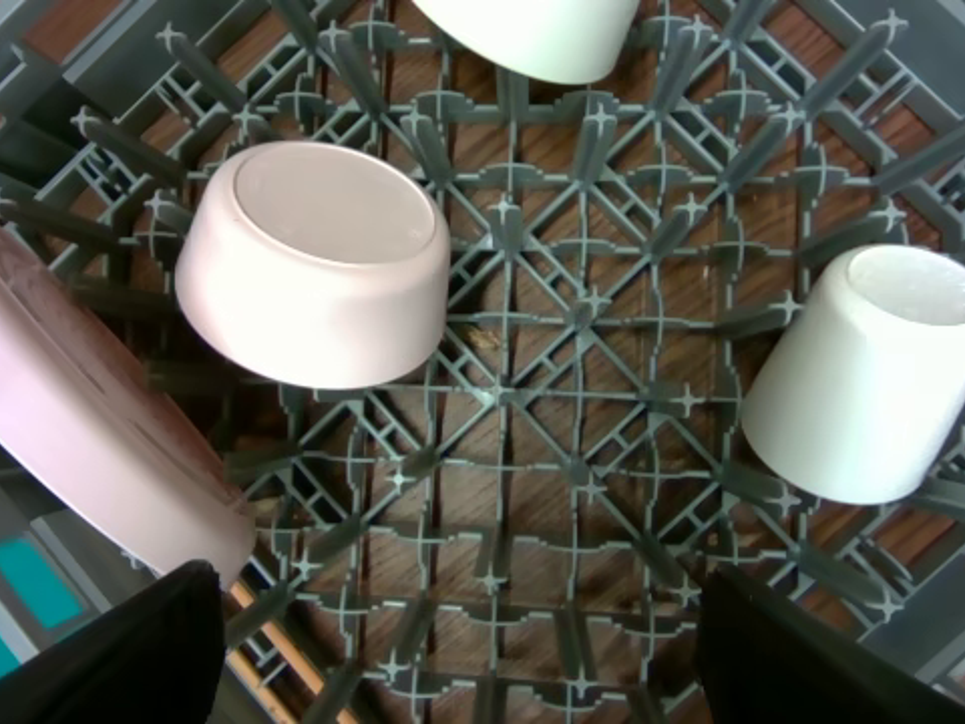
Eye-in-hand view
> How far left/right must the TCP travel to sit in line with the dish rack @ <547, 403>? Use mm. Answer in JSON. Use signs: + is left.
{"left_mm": -45}
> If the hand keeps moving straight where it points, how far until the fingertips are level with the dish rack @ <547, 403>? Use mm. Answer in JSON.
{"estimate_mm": 228}
